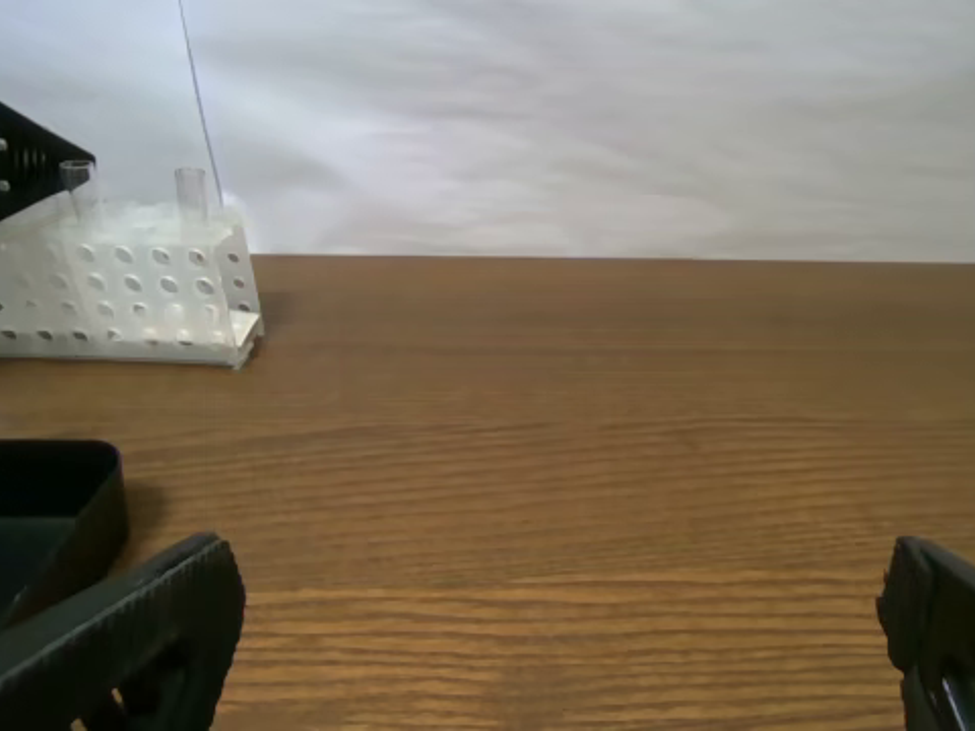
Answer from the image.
Query: Starting at the middle of the photo, does the path to the tray near <19, 500> head towards or away from the right border?
Result: away from
Query: If the test tube near <78, 171> were slid straight up to the top edge of the photo, would it still be in the left half?
Result: yes
